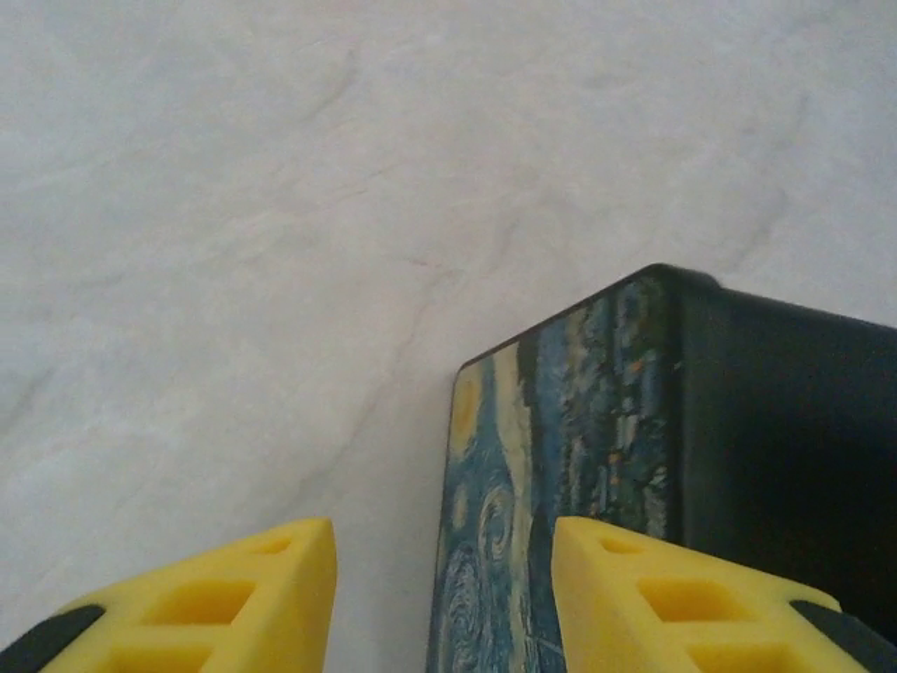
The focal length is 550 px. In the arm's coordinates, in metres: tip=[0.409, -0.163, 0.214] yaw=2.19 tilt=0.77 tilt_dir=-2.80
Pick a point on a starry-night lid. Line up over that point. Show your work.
Starry-night lid: at (561, 422)
Spot straight below the gripper: (343, 514)
Offset right in the image ≈ 0.056 m
Offset up in the image ≈ 0.031 m
Image right, in the arm's axes = (cos(yaw), sin(yaw)) = (cos(2.19), sin(2.19)) = (-0.580, 0.814)
Image up, in the arm's axes = (-sin(yaw), cos(yaw)) = (-0.814, -0.580)
Move = offset right * image right + offset up * image up = 0.056 * (-0.580, 0.814) + 0.031 * (-0.814, -0.580) = (-0.058, 0.028) m
New position = tip + move = (0.409, -0.163) + (-0.058, 0.028) = (0.351, -0.135) m
Distance to move = sqrt((-0.058)^2 + 0.028^2) = 0.064 m
Lined up already (within 0.02 m)? 0.064 >= 0.02, so no
